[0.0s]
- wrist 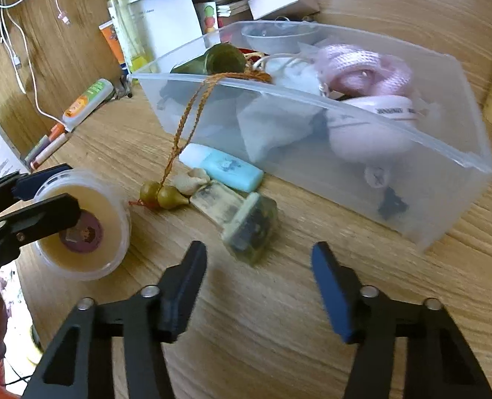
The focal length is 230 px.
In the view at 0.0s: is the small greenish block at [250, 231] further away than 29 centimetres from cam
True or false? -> False
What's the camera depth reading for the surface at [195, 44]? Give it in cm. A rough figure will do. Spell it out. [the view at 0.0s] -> Twenty centimetres
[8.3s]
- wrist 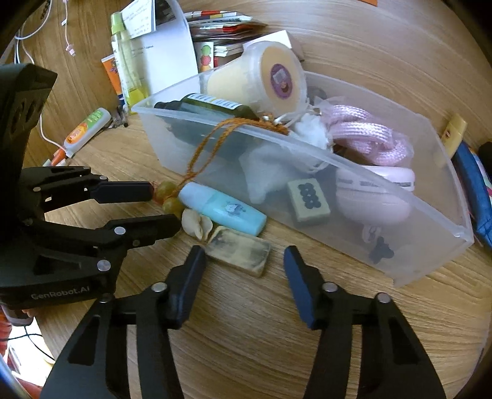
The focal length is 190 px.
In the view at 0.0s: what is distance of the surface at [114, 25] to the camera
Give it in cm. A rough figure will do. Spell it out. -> Twenty-four centimetres
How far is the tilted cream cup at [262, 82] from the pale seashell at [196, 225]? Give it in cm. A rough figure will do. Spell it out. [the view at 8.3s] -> Eleven centimetres
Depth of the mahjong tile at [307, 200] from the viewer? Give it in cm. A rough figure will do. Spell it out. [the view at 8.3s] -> Ten centimetres
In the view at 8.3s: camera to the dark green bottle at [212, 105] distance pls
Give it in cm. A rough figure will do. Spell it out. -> Eleven centimetres
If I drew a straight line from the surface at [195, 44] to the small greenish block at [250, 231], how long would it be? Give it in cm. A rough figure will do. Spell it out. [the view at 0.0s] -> Twenty-one centimetres
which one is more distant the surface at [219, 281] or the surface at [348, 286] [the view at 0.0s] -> The surface at [219, 281]
